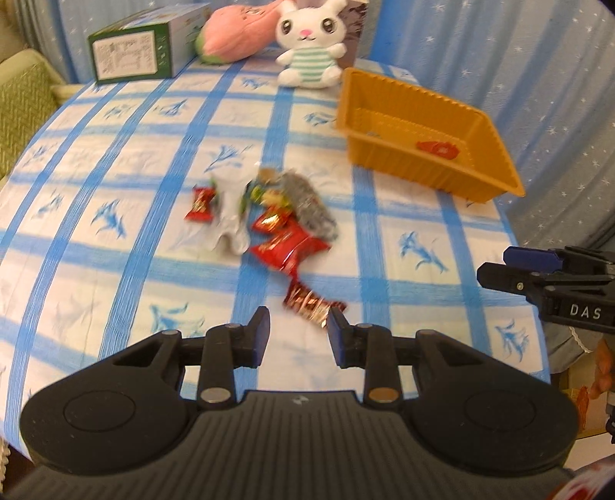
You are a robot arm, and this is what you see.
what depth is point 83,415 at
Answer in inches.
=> About 1.7 inches.
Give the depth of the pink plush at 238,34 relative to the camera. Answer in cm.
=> About 45.0 centimeters.
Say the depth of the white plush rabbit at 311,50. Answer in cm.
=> About 41.6 centimeters.
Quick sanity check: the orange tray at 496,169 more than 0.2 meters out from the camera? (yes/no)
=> Yes.
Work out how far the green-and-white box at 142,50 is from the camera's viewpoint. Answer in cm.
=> About 40.6 centimeters.
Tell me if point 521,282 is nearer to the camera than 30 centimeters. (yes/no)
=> Yes.
